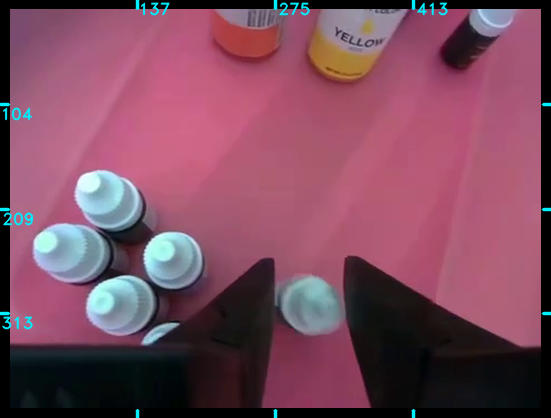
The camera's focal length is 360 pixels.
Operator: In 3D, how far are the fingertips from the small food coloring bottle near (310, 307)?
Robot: About 0.4 inches.
